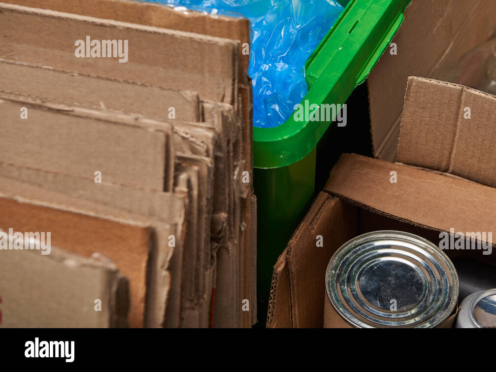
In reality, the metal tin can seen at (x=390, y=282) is 10.0 cm wide.
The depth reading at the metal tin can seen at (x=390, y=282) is 69.6 cm.
